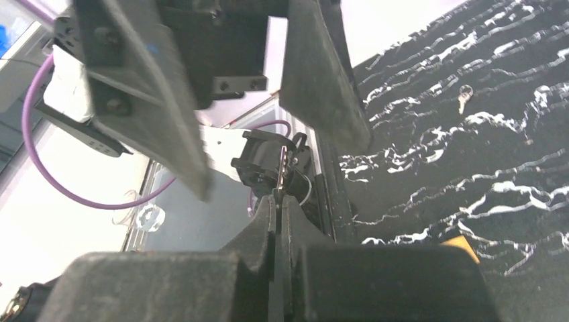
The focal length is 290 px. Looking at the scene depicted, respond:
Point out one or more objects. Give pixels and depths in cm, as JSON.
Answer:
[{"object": "small silver key", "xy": [463, 97], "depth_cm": 41.6}]

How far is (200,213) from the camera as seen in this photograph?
645 millimetres

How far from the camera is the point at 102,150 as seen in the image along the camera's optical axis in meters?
0.448

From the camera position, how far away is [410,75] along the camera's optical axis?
0.498m

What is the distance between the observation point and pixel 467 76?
1.412ft

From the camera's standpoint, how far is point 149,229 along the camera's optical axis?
728 millimetres

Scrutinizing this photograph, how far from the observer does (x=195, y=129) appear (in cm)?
9.2

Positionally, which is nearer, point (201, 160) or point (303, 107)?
point (201, 160)

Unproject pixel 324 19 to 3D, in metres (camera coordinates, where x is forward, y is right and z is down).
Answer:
(0.138, 0.019, -0.069)

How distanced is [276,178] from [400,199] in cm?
17.0

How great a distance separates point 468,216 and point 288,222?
1.041 feet

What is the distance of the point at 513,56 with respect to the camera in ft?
1.325

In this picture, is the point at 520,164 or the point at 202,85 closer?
the point at 202,85

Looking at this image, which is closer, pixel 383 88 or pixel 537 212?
pixel 537 212

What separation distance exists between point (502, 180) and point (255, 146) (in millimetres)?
304

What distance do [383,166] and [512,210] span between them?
167 millimetres

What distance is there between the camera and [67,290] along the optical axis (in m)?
0.031

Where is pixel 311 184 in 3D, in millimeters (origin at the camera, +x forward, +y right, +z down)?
(486, 44, 35)
